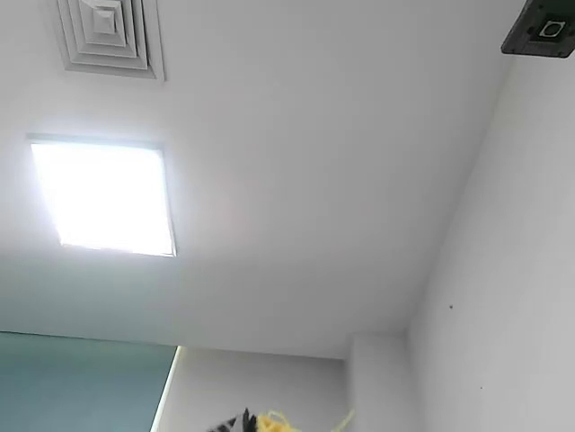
[request] Find the distance between the ceiling light at (103, 199) and the camera. Answer in mm. Number only.
[reply] 1123
[request] Pixel (130, 281) — depth in mm? Number only.
[reply] 1312
[request] How far is pixel (61, 65) from me, looking through this camera in mm? Number only.
[reply] 913
